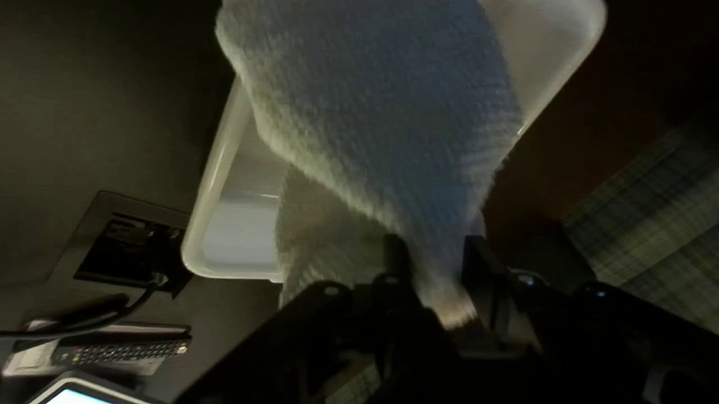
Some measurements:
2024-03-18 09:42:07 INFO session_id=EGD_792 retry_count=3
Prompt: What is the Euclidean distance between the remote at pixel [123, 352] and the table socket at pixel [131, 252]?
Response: 0.216m

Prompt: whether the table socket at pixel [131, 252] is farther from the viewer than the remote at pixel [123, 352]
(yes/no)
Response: no

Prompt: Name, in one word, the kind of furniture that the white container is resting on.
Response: Table

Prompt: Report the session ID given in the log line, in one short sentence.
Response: The session ID is EGD_792.

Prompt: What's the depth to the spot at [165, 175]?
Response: 0.423m

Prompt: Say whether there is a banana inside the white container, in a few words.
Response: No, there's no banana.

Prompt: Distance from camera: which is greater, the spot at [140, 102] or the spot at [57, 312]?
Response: the spot at [57, 312]

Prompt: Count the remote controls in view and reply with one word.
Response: One

